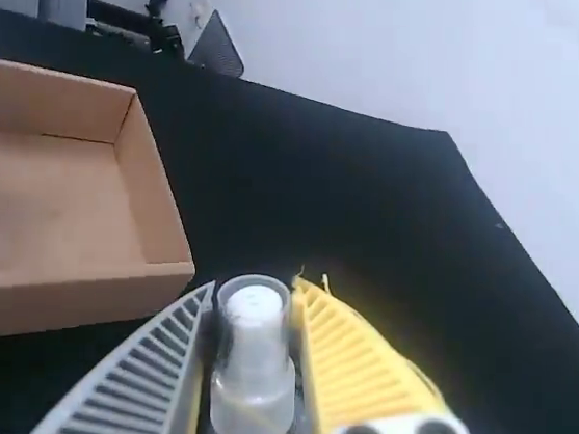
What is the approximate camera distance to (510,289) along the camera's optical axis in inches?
21.51

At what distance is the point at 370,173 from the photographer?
1.811 ft

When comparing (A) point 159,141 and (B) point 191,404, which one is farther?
(A) point 159,141

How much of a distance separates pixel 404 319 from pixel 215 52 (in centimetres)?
120.5

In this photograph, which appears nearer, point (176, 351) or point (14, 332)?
point (176, 351)

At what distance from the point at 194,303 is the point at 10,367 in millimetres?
173

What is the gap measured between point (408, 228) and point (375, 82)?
48.4 centimetres

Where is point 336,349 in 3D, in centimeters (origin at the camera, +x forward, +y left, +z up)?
(10.3, -1.0, -2.9)

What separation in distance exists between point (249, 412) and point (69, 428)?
5.3 centimetres

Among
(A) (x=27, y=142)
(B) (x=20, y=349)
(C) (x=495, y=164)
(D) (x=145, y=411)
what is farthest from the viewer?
(C) (x=495, y=164)

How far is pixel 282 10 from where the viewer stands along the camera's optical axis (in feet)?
3.704

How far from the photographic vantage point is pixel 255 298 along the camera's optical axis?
12.2 cm

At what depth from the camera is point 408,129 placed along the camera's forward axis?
69.8 cm

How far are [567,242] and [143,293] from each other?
61.6cm

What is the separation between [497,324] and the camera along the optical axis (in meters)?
0.484

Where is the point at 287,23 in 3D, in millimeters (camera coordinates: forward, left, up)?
(1117, 5, 455)

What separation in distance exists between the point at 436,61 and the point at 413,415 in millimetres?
817

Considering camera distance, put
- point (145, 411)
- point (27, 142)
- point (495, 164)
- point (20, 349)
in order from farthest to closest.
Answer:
point (495, 164) > point (27, 142) > point (20, 349) > point (145, 411)

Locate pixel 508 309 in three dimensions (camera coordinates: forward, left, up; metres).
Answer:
(0.514, -0.236, -0.100)

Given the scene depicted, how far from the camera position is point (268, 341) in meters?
0.117

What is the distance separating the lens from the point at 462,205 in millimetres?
623

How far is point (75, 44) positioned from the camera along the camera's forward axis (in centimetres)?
42.9

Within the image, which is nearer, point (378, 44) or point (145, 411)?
point (145, 411)
